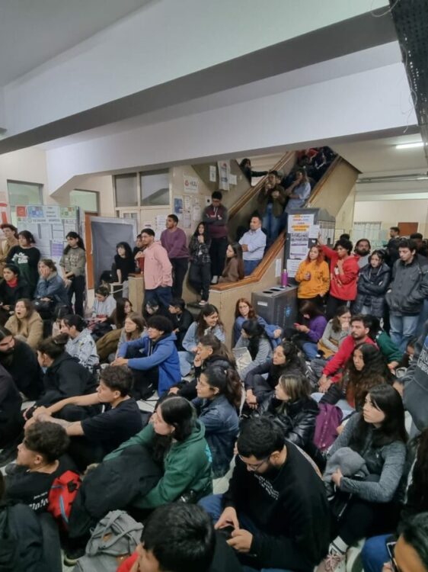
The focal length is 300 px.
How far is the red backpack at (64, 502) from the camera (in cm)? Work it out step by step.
Opposite edges: (71, 470), (56, 519)
Physical span ≈ 27.2 cm
Span in the image = √((71 − 56)² + (519 − 470)²) = 51 px
Depth = focal length × physical span / span in the image = 300 × 27.2 / 51 = 160.0 cm
